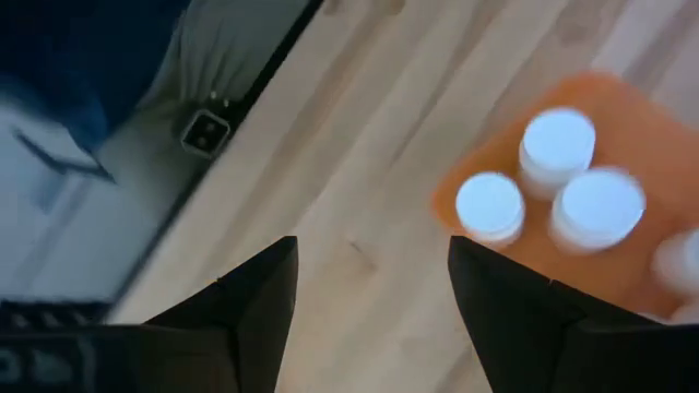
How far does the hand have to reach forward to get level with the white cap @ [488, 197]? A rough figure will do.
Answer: Estimated 10 centimetres.
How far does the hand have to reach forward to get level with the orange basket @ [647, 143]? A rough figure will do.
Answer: Estimated 14 centimetres.
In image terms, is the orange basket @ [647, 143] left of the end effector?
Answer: no
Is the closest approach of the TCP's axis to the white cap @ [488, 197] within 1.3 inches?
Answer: no
